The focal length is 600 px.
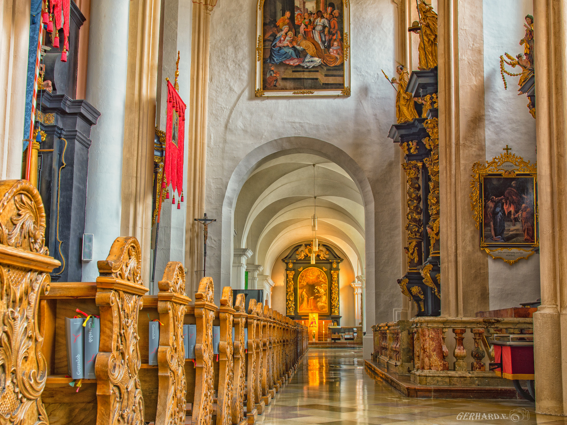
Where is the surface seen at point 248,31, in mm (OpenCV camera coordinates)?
(-861, -4398, 14454)

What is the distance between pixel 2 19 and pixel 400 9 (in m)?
11.1

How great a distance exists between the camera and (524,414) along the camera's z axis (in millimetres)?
4927

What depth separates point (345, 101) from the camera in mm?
14037

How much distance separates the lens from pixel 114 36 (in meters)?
7.50

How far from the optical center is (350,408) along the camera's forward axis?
218 inches

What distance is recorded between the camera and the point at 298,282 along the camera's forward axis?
3266cm

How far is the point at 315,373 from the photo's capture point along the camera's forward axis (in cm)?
1021

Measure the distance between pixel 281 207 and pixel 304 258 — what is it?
32.4ft

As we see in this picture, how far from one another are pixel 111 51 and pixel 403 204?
725 centimetres

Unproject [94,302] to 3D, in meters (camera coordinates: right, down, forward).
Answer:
(-0.74, 0.35, 2.32)

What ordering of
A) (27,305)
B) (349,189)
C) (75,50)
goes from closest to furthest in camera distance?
(27,305), (75,50), (349,189)

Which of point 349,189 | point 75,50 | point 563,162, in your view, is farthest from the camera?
point 349,189

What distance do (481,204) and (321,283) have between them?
2496 cm

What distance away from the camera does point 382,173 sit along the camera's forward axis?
45.4 ft

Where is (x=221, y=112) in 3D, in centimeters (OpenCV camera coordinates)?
(-149, -238, 1416)

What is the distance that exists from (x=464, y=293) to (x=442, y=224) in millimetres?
1071

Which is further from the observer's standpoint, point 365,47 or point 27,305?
point 365,47

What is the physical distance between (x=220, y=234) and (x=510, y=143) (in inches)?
284

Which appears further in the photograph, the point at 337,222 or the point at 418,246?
the point at 337,222

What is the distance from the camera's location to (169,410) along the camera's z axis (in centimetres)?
281

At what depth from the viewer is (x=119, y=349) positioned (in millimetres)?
2235

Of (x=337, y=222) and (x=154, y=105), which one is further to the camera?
(x=337, y=222)
